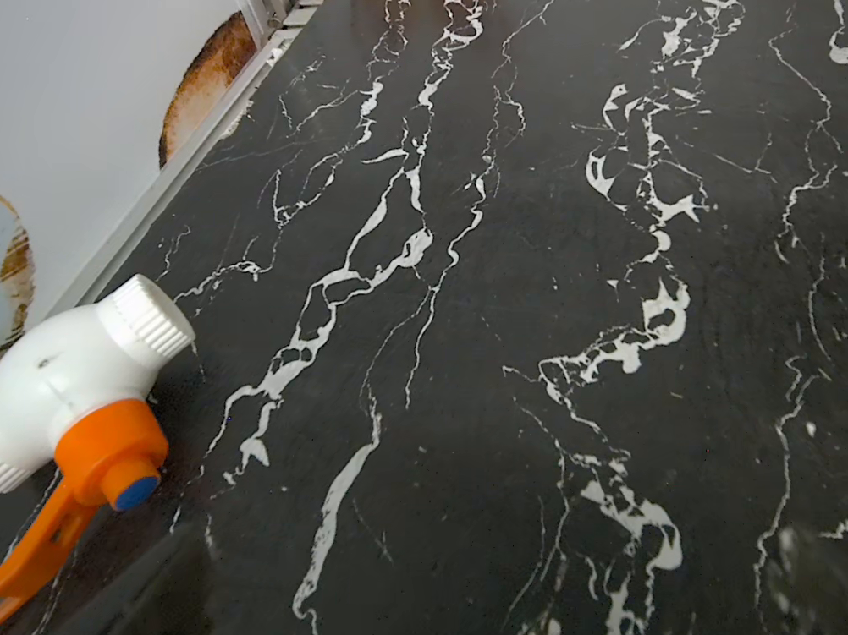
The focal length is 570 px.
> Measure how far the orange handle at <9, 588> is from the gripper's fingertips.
15.7 cm.
